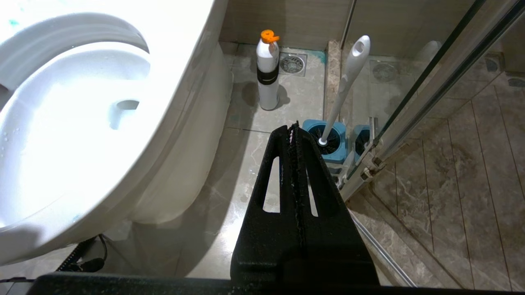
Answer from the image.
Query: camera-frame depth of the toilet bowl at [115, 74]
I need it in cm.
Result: It's 55.3cm away.
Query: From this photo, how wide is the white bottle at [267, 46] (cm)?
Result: The white bottle at [267, 46]: about 5.5cm.
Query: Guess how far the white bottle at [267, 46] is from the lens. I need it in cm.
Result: 61.7cm, roughly.
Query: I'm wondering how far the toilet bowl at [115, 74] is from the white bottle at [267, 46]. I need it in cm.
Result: They're about 33.8cm apart.
